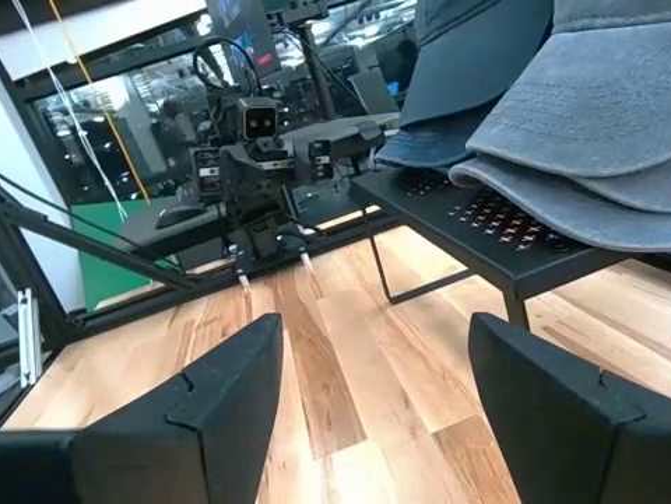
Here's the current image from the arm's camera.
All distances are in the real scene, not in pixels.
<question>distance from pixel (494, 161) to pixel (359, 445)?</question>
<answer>about 9.0 in</answer>
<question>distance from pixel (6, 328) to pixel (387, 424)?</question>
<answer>about 69.4 in</answer>
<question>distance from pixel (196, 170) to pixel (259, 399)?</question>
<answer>about 20.4 in</answer>
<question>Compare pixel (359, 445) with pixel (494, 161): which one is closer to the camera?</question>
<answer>pixel (494, 161)</answer>
